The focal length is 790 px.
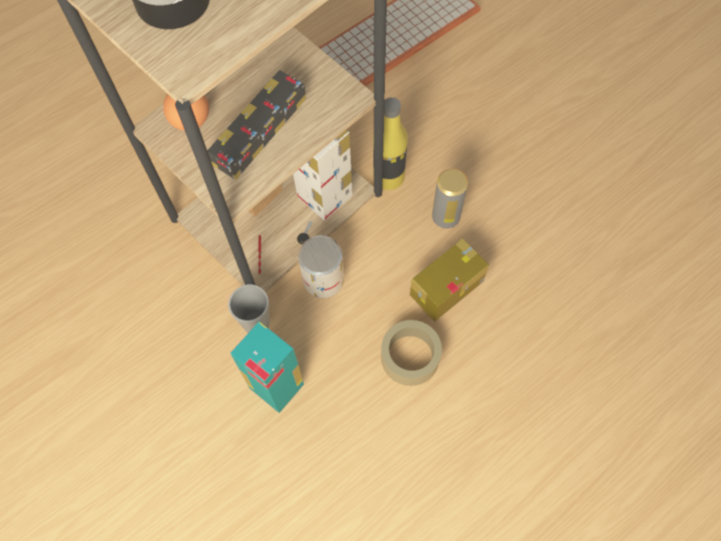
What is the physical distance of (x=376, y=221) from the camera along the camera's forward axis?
1463mm

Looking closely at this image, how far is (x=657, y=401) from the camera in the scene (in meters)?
1.321

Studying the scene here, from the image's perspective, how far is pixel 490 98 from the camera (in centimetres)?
156.8

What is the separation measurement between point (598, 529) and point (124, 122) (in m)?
0.962

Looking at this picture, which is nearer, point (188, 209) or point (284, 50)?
point (284, 50)

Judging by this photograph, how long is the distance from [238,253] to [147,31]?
0.393 m

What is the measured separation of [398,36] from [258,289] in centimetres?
64.5

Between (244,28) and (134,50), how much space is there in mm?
127

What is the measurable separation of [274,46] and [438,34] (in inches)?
19.22

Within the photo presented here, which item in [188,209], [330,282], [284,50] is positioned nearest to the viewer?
[284,50]

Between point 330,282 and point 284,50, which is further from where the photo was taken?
point 330,282

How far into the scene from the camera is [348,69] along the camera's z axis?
1584mm

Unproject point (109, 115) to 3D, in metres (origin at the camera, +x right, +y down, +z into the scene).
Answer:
(-0.499, -0.309, 1.565)

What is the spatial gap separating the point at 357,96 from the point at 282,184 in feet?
1.068

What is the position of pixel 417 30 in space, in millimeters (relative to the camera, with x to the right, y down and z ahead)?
(117, -493, 1617)

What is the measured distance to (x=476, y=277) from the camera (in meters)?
1.346

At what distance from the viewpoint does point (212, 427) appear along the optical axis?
1314 mm

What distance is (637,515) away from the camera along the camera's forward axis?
1.249 m

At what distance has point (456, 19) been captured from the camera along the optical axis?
163.1cm

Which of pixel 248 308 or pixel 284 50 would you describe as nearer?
pixel 284 50

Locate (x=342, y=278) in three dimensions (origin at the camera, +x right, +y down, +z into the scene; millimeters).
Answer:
(-31, 14, 1383)

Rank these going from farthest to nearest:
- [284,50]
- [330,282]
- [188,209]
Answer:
[188,209]
[330,282]
[284,50]

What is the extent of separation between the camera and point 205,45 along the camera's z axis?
2.927ft
